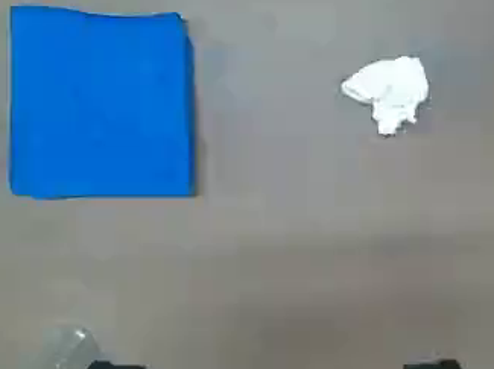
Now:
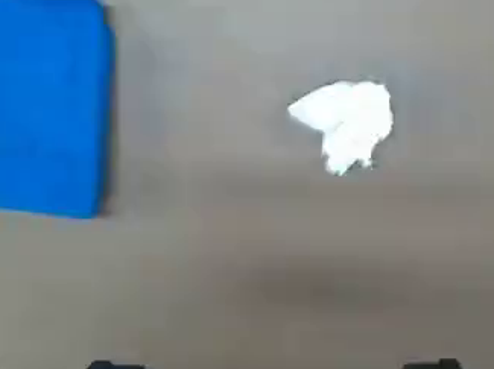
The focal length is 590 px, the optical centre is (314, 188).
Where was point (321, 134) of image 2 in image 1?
[370, 105]
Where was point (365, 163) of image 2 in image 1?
[410, 122]
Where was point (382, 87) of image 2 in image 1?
[416, 60]
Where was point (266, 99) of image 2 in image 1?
[321, 81]
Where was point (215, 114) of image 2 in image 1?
[279, 98]
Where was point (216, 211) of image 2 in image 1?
[288, 180]
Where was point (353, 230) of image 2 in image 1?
[405, 184]
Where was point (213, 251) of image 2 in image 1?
[288, 215]
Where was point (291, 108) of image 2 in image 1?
[343, 85]
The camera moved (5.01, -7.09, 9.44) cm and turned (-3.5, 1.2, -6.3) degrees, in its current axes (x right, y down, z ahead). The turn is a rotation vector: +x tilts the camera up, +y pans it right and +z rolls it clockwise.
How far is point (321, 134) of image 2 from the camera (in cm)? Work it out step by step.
In image 1: (370, 105)
Lens distortion: small
Without the rotation = (370, 105) rotated by (3.5, -1.2, 6.3) degrees = (369, 74)
Disparity in y = 74 - 134 = -60 px
Pixels from centre = 74 - 188 = -114 px
Depth = (focal length · move down - pixels from centre · move ahead) / disparity = (590 · (-7.09) - (-114) · 9.44) / (-60) = (-4183.1 - (-1076.16)) / (-60) = -3106.94 / (-60) = 51.8 cm
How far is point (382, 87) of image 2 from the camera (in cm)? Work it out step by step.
In image 1: (416, 60)
Lens distortion: small
Without the rotation = (416, 60) rotated by (3.5, -1.2, 6.3) degrees = (420, 34)
Disparity in y = 34 - 87 = -53 px
Pixels from centre = 34 - 188 = -154 px
Depth = (focal length · move down - pixels from centre · move ahead) / disparity = (590 · (-7.09) - (-154) · 9.44) / (-53) = (-4183.1 - (-1453.76)) / (-53) = -2729.34 / (-53) = 51.5 cm
